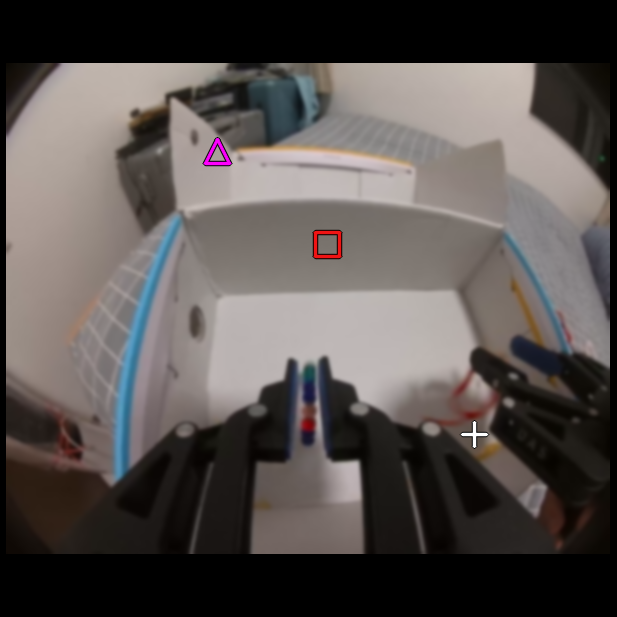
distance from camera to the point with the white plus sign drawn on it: 0.17m
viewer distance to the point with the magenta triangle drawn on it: 0.24m
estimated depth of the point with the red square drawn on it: 0.20m
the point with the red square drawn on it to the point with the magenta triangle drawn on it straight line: 0.21m
